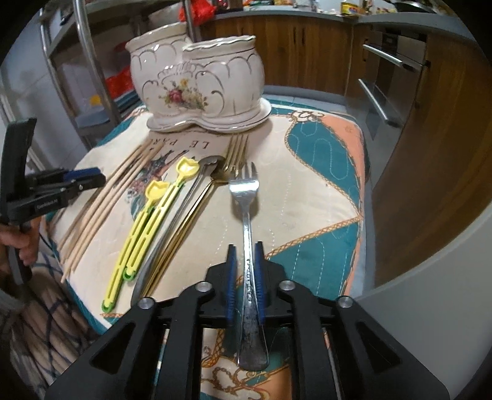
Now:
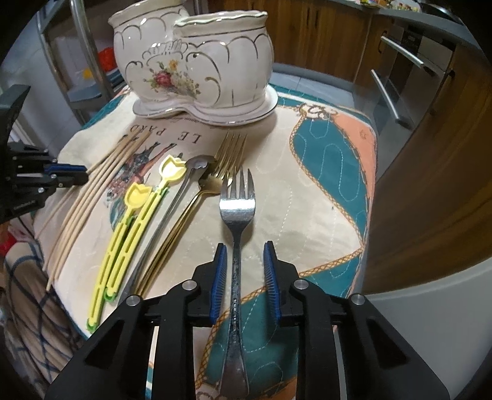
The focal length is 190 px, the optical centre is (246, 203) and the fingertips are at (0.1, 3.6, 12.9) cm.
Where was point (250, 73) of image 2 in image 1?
[246, 86]
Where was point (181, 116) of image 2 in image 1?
[190, 129]
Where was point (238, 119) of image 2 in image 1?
[239, 125]
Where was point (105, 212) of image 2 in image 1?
[126, 207]
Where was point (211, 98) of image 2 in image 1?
[216, 108]
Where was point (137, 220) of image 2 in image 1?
[158, 207]
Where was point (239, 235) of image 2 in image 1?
[248, 206]
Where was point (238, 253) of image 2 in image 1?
[248, 223]
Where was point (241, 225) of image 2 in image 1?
[249, 198]
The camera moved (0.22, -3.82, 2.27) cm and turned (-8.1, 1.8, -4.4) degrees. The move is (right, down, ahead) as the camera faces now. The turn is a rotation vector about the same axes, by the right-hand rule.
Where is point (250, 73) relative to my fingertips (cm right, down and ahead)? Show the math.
In image 1: (246, 86)
Lens distortion: large, but it mostly cancels out here
Corrected for the turn = (246, 86) rotated by (8.1, -1.8, 4.4) degrees = (251, 45)
Disparity in y = 45 - 73 = -28 px
Pixels from centre = 45 - 203 = -158 px
Depth = (focal length * move down - pixels from centre * move ahead) / disparity = (190 * (-3.82) - (-158) * 2.27) / (-28) = (-725.8 - (-358.66)) / (-28) = -367.14 / (-28) = 13.1 cm
Right of the camera ≈ 0.3 cm
Down from the camera ≈ -10.8 cm
From the fingertips = (right, down, depth) - fingertips = (0.3, -10.8, 13.1) - (0.1, 3.6, 12.9) = (0.2, -14.4, 0.2) cm
Between the fingers? no
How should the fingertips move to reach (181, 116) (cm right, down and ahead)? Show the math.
In image 1: (190, 129)
Lens distortion: too large to triangulate
Estimated depth ≈ 20.5 cm
Right of the camera ≈ -7.9 cm
Down from the camera ≈ -10.6 cm
From the fingertips = (right, down, depth) - fingertips = (-7.9, -10.6, 20.5) - (0.1, 3.6, 12.9) = (-8.0, -14.2, 7.6) cm
Between the fingers? no
